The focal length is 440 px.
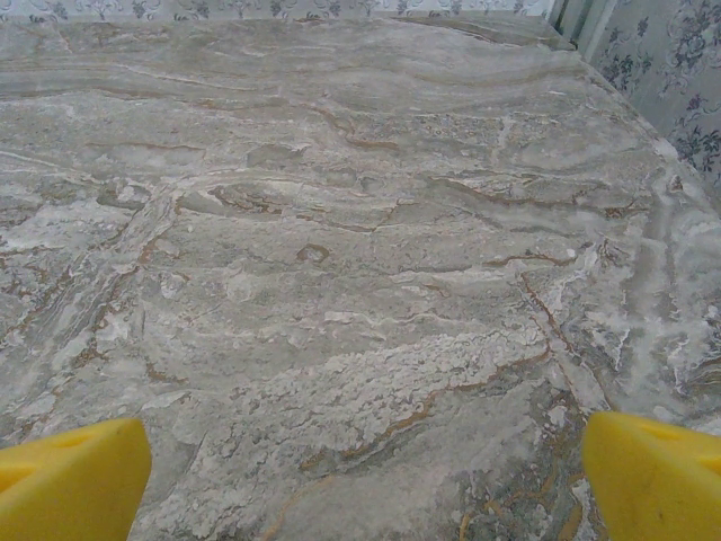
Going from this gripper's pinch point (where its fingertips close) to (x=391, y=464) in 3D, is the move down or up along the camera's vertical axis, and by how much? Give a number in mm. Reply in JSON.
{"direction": "down", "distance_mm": 29}

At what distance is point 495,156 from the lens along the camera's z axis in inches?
9.92

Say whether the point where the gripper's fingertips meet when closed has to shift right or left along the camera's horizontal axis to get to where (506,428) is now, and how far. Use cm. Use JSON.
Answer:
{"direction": "right", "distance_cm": 4.9}

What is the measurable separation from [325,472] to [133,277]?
0.116m

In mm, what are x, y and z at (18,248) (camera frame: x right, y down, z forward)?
(-155, -10, 196)

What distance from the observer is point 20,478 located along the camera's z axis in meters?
0.072

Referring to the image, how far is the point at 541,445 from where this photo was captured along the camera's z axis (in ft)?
0.491

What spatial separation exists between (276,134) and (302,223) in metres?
0.076

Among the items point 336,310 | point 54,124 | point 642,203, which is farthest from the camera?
point 54,124

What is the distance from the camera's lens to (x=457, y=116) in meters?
0.276

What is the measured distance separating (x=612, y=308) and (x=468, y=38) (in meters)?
0.260

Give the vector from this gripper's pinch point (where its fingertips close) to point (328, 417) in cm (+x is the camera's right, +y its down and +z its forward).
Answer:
(-1.3, 1.6, 6.0)

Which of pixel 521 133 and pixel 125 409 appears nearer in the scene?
pixel 125 409

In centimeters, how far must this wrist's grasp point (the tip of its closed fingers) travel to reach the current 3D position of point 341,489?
5.8

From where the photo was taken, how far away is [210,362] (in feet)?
0.544

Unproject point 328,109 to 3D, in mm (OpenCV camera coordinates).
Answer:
(-22, -100, 276)

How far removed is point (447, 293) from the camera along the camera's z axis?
0.619ft

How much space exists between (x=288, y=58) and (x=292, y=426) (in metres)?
0.266

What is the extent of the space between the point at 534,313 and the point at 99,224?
20.2 centimetres

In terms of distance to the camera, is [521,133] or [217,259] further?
[521,133]

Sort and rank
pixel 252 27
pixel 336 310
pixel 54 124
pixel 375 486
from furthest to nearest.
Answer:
pixel 252 27, pixel 54 124, pixel 336 310, pixel 375 486

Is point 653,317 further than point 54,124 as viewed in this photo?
No

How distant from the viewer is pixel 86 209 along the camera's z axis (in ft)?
0.699

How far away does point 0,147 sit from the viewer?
0.787ft

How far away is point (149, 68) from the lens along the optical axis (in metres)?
0.299

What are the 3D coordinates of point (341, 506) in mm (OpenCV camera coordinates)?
(-7, 74, 137)

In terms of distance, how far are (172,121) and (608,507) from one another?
276 millimetres
